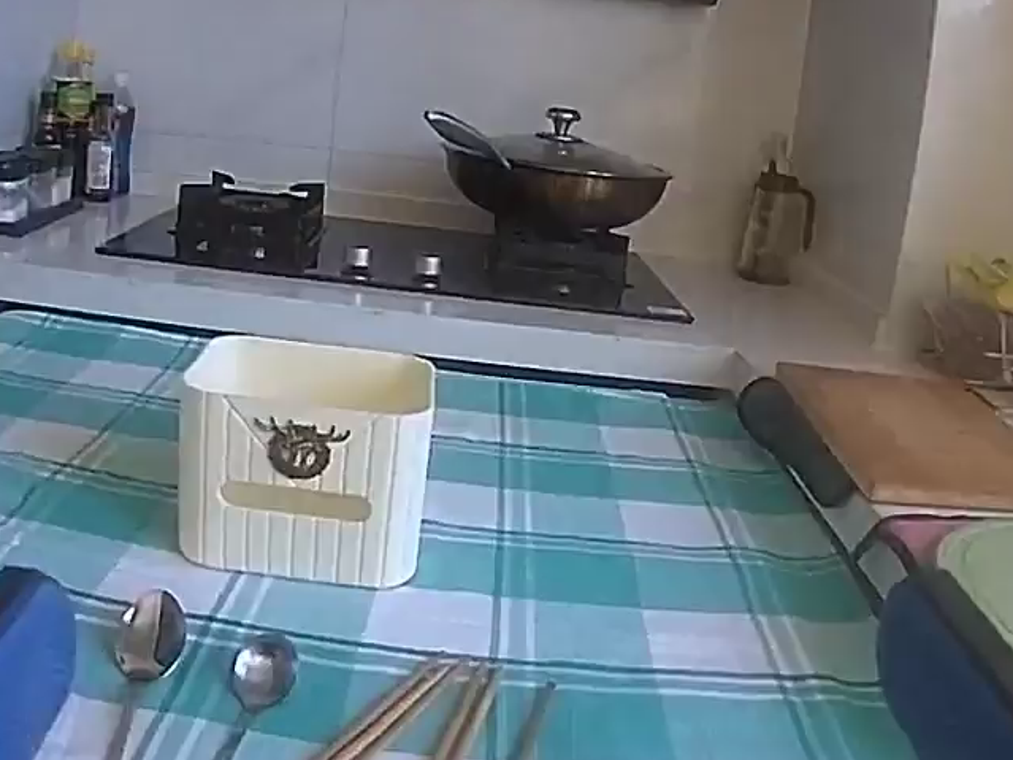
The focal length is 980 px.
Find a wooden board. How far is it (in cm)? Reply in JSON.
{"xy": [939, 438], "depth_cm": 78.7}
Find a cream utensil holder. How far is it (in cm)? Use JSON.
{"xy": [308, 464], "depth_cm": 59.5}
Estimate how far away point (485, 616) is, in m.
0.602
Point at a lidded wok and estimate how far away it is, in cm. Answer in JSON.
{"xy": [552, 176], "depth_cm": 123.0}
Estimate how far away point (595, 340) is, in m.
1.087
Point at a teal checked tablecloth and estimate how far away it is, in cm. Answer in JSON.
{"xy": [647, 614], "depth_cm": 62.3}
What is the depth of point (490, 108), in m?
1.618
